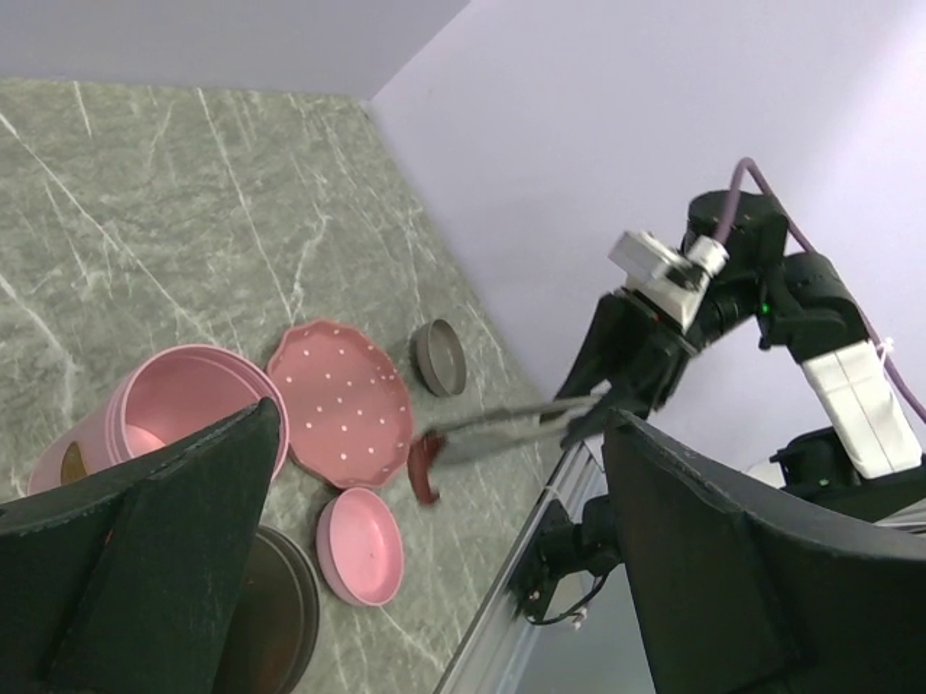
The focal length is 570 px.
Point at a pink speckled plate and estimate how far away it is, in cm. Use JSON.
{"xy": [342, 386], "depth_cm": 63.8}
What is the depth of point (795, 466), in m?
0.61
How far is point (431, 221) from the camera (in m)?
0.97
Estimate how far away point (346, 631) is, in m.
0.53
